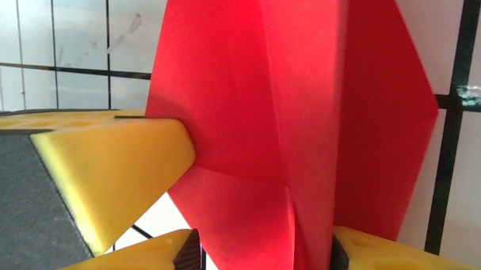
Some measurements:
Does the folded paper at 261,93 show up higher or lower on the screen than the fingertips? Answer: higher
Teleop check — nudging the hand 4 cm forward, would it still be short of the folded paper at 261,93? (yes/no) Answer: no
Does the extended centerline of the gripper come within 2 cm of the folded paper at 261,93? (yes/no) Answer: no
